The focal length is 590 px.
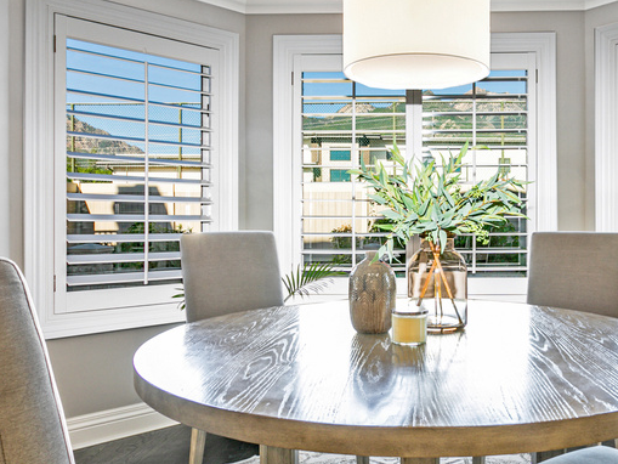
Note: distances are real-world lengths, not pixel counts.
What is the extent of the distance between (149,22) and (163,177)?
0.82 metres

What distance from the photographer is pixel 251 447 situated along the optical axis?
9.87 feet

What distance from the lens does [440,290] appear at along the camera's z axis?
1704 millimetres

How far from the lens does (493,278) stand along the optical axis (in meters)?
3.42

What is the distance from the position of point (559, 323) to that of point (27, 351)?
1.52 m

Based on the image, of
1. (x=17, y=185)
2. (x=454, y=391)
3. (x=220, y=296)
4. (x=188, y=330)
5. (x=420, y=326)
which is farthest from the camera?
(x=17, y=185)

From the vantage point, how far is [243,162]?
3.72 metres

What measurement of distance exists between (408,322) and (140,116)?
2.32m

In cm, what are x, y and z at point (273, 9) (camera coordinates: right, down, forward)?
(-18, -132, 369)

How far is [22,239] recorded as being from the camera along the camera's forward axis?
3131mm

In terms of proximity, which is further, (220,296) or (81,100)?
(81,100)

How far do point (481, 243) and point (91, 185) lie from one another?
2126 millimetres

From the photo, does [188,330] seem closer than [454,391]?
No

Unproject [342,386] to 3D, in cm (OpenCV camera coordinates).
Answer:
(7, 31, 117)

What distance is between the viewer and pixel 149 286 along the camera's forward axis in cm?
337

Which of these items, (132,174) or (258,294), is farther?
(132,174)

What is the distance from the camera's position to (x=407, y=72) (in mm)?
2002

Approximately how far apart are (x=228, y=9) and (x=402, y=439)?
3.25 metres

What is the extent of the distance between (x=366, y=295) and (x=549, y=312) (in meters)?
0.76

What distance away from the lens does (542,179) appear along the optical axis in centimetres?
337

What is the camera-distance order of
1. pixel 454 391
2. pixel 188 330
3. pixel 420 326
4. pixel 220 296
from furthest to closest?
pixel 220 296, pixel 188 330, pixel 420 326, pixel 454 391

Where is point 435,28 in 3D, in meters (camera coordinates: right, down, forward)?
(0.38, -0.61, 1.77)

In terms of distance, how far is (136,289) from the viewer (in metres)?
3.34
